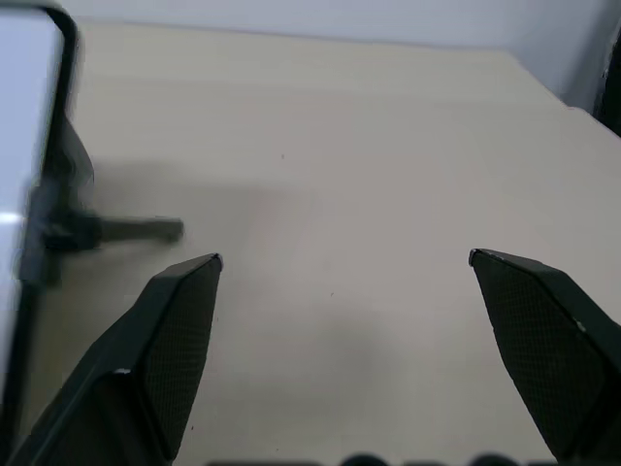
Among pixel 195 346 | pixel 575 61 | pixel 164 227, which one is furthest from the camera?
pixel 575 61

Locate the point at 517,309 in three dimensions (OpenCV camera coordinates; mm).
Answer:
(45, 16, 81)

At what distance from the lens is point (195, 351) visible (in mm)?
81

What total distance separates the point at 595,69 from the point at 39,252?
25.60 inches

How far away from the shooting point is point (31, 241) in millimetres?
110

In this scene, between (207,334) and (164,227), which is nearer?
(207,334)

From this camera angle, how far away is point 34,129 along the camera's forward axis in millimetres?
116

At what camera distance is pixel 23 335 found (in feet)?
0.353

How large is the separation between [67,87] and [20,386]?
0.092m

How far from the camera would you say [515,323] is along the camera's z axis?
8.1 cm

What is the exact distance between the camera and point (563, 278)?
0.075 m

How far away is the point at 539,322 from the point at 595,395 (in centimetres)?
1.5

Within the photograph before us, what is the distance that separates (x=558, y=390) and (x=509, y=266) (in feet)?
0.086

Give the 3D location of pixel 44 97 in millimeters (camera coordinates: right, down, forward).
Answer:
(-82, -43, 118)

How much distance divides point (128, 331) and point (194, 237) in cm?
15.0

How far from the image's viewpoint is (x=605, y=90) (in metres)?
0.490

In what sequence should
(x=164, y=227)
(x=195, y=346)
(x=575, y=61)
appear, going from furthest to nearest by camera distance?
(x=575, y=61) > (x=164, y=227) > (x=195, y=346)

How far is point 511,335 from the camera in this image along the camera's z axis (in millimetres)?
83

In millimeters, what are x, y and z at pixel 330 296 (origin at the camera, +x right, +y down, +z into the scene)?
(12, 30, 182)

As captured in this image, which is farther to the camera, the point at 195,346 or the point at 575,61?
the point at 575,61

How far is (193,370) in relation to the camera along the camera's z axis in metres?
0.080

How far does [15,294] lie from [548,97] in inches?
20.04
